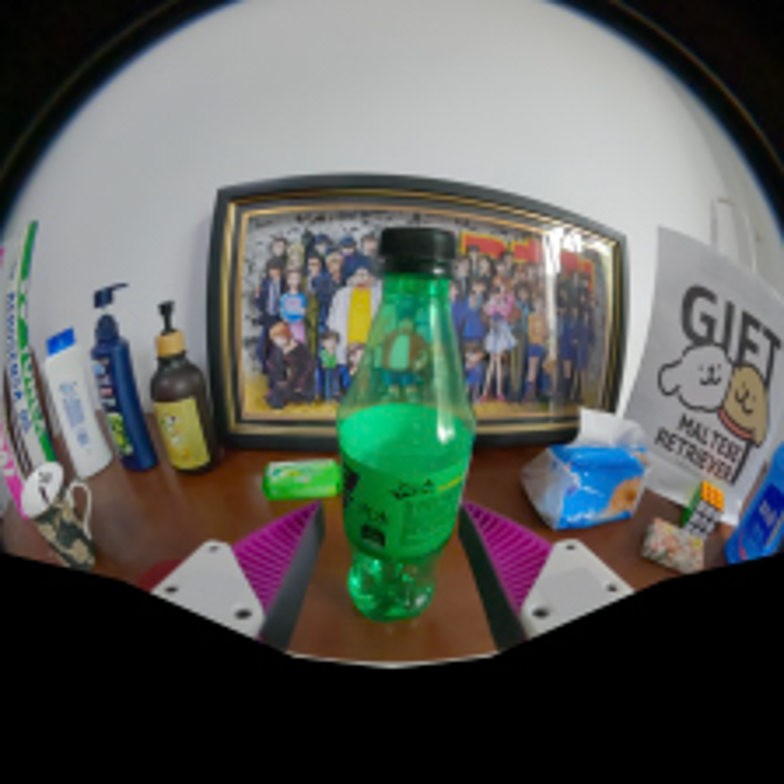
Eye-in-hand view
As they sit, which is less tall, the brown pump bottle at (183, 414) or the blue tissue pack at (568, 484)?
The blue tissue pack
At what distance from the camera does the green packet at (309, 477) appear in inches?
12.3 inches
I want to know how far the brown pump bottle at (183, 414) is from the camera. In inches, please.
11.1 inches
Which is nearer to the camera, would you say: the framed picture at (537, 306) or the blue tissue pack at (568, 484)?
The blue tissue pack
